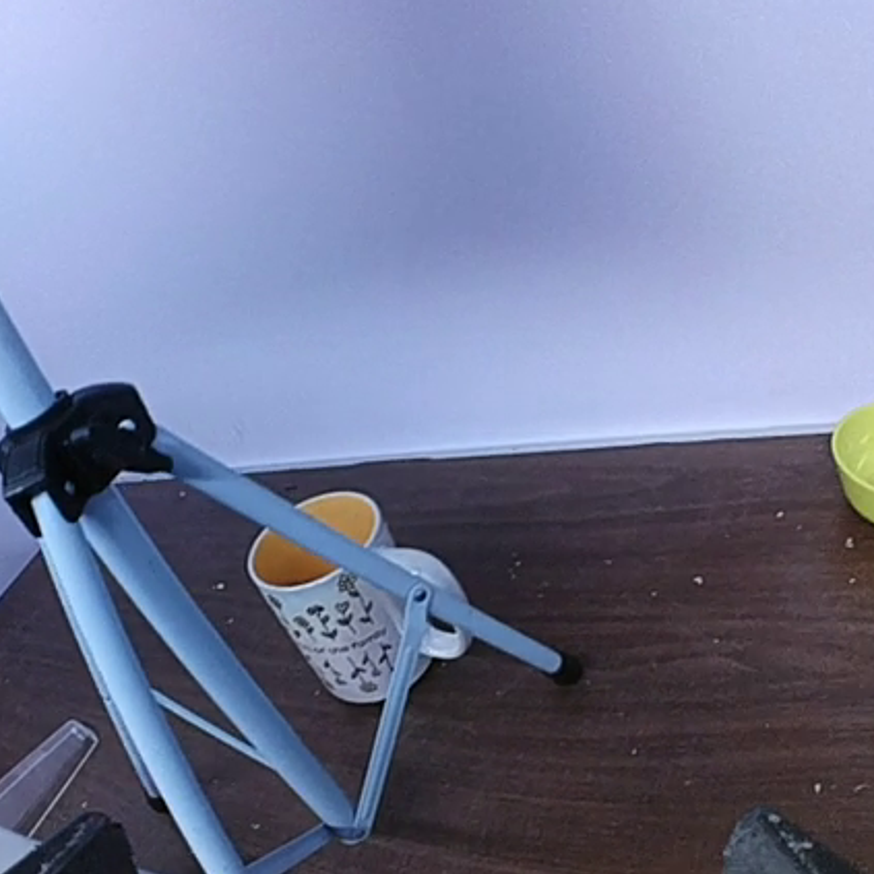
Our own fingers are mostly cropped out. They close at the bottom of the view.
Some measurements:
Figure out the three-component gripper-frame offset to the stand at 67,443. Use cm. 10.9 to the left, 2.0 up, 12.3 forward
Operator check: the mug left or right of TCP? left
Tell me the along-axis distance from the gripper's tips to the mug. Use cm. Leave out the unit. 27.5
